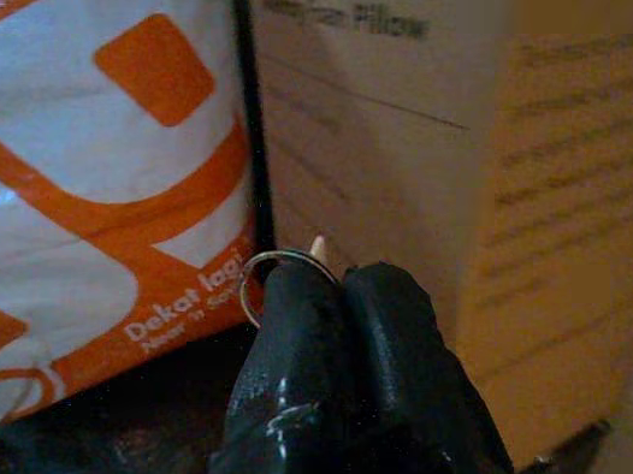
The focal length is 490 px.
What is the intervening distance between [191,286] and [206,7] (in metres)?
0.192

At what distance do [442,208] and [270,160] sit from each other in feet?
0.531

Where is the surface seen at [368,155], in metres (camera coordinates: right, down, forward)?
(0.023, -0.036, 0.219)

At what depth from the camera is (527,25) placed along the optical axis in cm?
13.7

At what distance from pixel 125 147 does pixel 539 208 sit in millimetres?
231

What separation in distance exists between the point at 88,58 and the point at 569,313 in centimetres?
27.9

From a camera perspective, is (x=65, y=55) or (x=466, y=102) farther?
(x=65, y=55)

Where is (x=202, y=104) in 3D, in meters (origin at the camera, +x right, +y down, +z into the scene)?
(-0.075, -0.086, 0.314)

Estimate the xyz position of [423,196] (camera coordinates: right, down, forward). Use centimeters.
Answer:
(4.2, -1.6, 19.5)

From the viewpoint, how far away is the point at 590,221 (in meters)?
0.199

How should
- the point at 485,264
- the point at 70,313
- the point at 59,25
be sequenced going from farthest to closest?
the point at 70,313 → the point at 59,25 → the point at 485,264

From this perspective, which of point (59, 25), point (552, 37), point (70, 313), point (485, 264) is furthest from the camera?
point (70, 313)

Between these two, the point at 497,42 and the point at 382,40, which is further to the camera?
the point at 382,40

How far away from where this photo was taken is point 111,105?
0.277 metres

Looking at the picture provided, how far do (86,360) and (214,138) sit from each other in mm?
183

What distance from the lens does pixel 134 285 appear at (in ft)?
1.094

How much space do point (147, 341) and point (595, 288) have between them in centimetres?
29.4

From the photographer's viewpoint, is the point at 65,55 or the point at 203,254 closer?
the point at 65,55

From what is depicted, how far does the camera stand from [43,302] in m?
0.307

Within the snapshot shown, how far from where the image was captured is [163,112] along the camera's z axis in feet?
0.968

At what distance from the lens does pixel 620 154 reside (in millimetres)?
189

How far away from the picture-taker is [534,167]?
0.545ft

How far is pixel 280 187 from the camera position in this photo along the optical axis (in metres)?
0.321
